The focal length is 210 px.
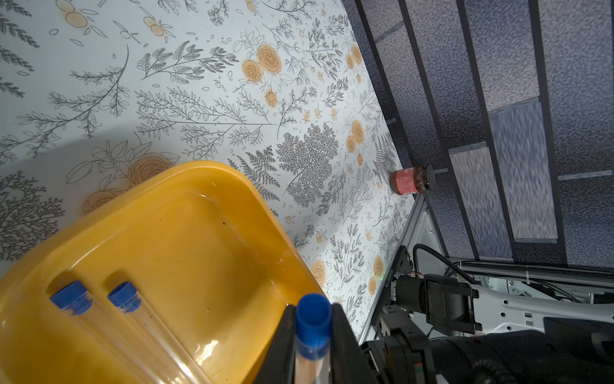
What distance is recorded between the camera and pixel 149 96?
0.669 ft

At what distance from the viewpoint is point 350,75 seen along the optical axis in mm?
456

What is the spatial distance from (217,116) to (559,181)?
685 millimetres

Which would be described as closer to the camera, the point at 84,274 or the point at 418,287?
the point at 84,274

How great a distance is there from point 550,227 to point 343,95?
1.920 ft

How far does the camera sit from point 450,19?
42.8cm

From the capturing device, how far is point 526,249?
581mm

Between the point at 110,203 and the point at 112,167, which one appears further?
the point at 112,167

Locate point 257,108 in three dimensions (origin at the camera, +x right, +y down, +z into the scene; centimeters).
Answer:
(-7.0, -10.1, 28.6)

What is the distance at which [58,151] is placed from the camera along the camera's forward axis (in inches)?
6.31

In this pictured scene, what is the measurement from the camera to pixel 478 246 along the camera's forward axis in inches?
25.83

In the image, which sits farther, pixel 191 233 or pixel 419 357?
pixel 191 233

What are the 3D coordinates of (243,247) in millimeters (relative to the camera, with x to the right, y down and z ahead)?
(-77, 61, 249)

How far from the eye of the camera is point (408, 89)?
1.751 feet

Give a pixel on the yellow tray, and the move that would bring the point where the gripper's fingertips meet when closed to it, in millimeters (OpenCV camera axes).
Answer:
[186, 167], offset (-92, -66, 64)

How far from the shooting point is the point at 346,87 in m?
0.44

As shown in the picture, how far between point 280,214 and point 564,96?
55.5cm

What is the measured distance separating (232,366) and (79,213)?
19.2 centimetres
